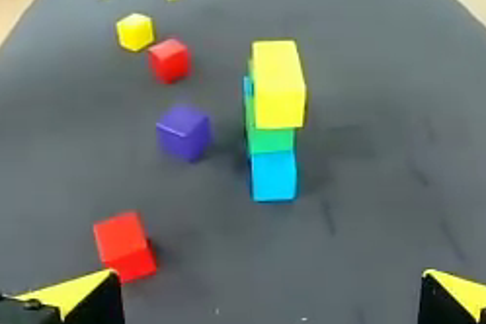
> With the red cube at (x=123, y=244) as the goal, is the required motion of the yellow cube at (x=280, y=86) to the left or to the right in the image?
Left.
> where is the yellow cube at (x=280, y=86) relative to the blue cube at (x=276, y=180) in camera left/right, up/down, forward/back terms?
Right by 0.3 centimeters, then up by 6.1 centimeters, then back by 3.9 centimeters.
> i want the yellow cube at (x=280, y=86) where the purple cube at (x=184, y=131) is. how far left/right, up/down and forward/back in camera terms?
Left by 7.3 centimeters, then down by 2.7 centimeters, then forward by 5.6 centimeters.
> Is the yellow cube at (x=280, y=86) more than 6 centimeters wide? True or false?
False.
> So the gripper opens to 2 centimeters. Is the purple cube at (x=184, y=131) too wide for it? True or false?
True.
> In screen terms, is the blue cube at (x=276, y=180) up or down from the red cube at (x=123, y=244)?
Up.
